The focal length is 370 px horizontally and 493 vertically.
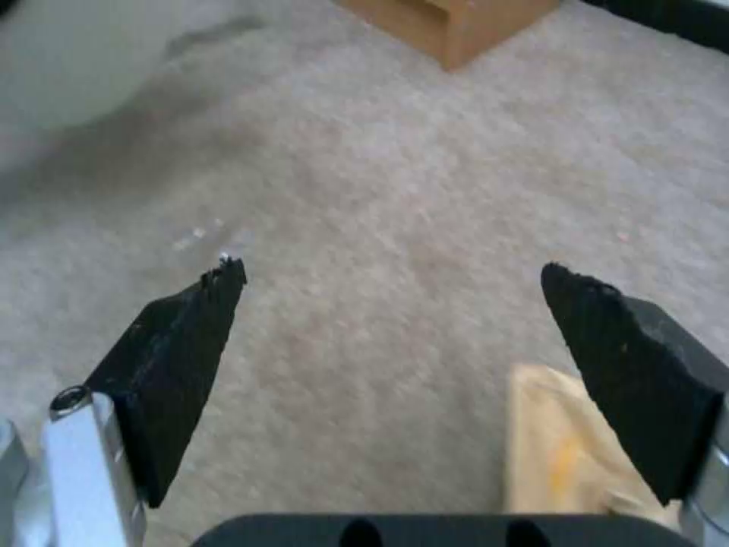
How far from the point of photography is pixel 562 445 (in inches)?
6.71

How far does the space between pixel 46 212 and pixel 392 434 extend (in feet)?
1.120

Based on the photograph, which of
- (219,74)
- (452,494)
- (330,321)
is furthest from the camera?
(219,74)

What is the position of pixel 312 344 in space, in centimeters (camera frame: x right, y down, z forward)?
(-3.9, 3.7, 26.8)

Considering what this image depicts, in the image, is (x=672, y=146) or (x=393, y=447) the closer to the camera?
(x=393, y=447)

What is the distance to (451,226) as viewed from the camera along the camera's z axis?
34.4 centimetres

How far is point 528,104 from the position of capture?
0.479 metres

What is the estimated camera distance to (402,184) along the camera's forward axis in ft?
1.231

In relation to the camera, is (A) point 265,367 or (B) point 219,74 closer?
(A) point 265,367

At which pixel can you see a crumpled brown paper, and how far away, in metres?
(554, 448), 0.169 metres

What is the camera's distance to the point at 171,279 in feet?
0.964

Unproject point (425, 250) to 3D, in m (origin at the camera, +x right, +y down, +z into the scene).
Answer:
(0.053, -0.017, 0.325)

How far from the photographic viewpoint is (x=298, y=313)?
0.282 meters

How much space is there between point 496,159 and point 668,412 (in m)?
0.361

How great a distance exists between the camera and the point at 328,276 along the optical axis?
0.996ft

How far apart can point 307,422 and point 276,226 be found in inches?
5.89

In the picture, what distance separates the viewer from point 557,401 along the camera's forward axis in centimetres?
18.1

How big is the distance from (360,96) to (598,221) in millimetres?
291
